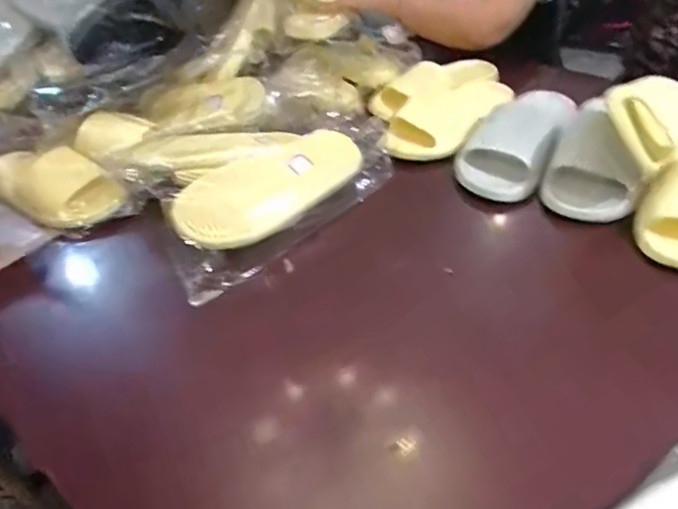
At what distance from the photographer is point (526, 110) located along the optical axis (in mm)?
690

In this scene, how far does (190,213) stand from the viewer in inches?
22.26

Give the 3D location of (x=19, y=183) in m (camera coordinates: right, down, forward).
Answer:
(-0.433, -0.096, 0.655)

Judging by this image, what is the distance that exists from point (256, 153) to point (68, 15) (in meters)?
0.39

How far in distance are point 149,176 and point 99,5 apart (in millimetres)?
309

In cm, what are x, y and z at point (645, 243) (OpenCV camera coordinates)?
(35.7, -1.2, 58.1)

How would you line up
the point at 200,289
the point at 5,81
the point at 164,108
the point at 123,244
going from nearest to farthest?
1. the point at 200,289
2. the point at 123,244
3. the point at 5,81
4. the point at 164,108

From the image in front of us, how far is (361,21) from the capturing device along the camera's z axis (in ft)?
3.01

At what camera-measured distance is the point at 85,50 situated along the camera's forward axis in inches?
29.17

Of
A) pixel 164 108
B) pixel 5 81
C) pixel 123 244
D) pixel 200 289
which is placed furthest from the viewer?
pixel 164 108

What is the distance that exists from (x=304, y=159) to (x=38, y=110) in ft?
1.34

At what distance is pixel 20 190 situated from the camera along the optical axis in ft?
2.17

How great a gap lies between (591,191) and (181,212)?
501 millimetres

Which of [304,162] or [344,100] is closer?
[304,162]

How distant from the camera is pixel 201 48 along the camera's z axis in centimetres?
76.3

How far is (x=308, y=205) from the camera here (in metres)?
0.61

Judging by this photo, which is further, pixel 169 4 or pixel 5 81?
pixel 169 4

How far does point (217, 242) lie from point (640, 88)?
53.0 cm

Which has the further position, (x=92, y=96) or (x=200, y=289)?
(x=92, y=96)

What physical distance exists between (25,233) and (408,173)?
530 mm

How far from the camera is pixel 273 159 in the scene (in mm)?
621

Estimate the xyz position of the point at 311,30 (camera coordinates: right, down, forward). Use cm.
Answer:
(-4.9, -39.3, 86.1)

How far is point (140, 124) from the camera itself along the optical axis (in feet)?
2.37
